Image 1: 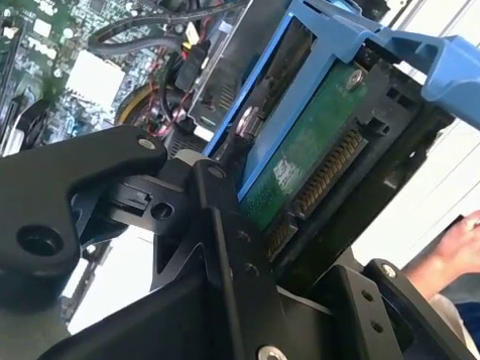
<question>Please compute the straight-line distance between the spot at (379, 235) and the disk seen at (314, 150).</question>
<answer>0.438 meters.</answer>
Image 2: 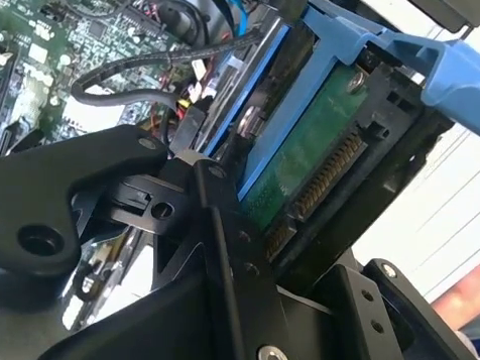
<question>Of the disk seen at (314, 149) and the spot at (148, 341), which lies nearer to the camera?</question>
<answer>The spot at (148, 341).</answer>
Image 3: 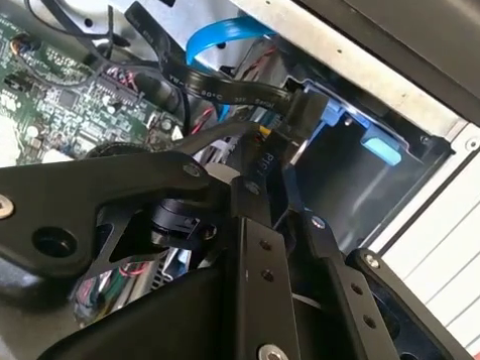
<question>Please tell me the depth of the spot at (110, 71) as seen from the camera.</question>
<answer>0.288 meters.</answer>
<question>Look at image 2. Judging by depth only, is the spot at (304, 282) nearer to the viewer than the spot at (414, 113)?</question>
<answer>No.</answer>
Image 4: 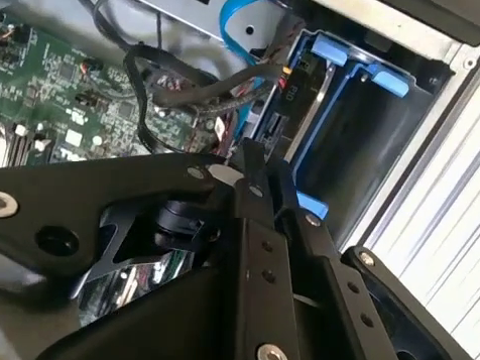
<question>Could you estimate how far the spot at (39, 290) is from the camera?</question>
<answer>0.067 meters.</answer>
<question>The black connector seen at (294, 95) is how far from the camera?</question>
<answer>0.199 meters.</answer>
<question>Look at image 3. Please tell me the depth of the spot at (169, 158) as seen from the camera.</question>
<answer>0.115 meters.</answer>
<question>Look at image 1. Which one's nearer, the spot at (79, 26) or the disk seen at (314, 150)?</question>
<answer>The disk seen at (314, 150).</answer>
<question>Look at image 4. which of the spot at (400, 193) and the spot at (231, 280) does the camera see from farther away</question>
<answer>The spot at (400, 193).</answer>
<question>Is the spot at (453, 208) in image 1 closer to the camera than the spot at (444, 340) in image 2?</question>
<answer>No.</answer>
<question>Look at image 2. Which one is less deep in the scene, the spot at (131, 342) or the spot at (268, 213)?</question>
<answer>The spot at (131, 342).</answer>
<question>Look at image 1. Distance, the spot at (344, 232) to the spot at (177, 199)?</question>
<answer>0.045 meters.</answer>
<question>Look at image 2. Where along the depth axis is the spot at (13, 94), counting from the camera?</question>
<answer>0.363 meters.</answer>
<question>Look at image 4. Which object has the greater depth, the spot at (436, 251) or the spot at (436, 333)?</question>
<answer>The spot at (436, 251).</answer>
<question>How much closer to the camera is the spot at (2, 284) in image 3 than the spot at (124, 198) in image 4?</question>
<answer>0.026 meters.</answer>
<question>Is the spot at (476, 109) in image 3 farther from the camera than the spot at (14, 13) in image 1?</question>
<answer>No.</answer>
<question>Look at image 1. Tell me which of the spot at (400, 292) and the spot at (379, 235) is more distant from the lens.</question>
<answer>The spot at (379, 235).</answer>
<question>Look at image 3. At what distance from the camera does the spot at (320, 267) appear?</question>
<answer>0.104 meters.</answer>
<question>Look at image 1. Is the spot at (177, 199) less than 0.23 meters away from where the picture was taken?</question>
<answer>Yes.</answer>
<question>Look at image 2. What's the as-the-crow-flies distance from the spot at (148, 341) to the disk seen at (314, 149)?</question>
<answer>0.064 meters.</answer>
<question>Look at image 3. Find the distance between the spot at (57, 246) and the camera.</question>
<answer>0.073 meters.</answer>
